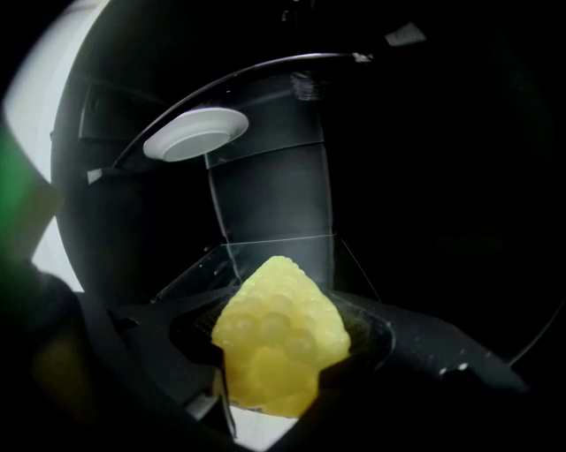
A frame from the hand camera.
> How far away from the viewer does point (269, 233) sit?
32.5 cm from the camera.
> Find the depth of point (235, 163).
The depth is 29.0 cm.
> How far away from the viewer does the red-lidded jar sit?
I can't find the red-lidded jar in this picture.
